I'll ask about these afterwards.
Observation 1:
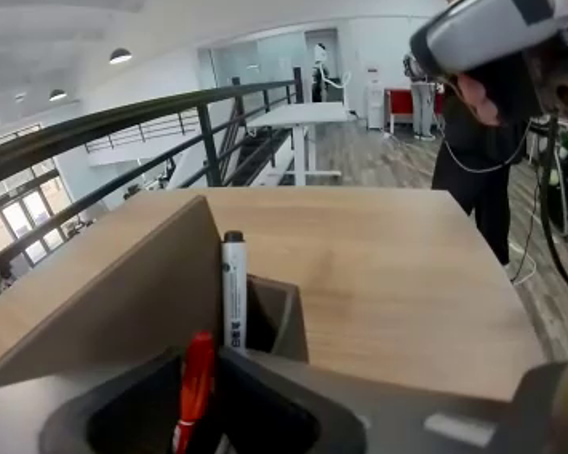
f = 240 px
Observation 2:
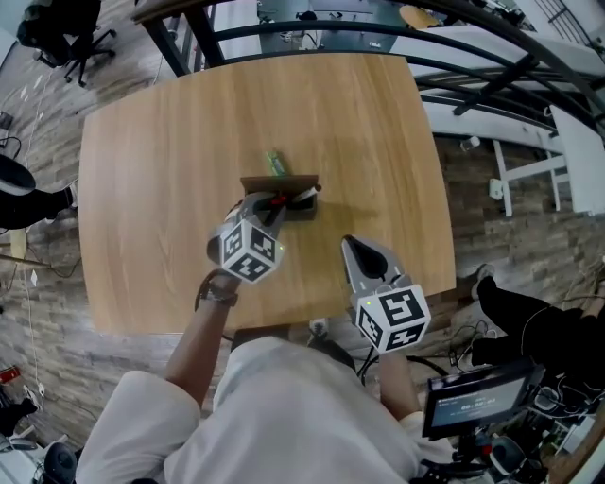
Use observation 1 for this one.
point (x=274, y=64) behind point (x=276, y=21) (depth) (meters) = 1.55
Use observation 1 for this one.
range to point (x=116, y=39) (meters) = 3.12
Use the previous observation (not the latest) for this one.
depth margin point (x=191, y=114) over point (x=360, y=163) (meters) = 2.03
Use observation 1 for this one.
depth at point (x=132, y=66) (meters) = 3.50
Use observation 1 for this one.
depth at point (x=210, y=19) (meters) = 3.21
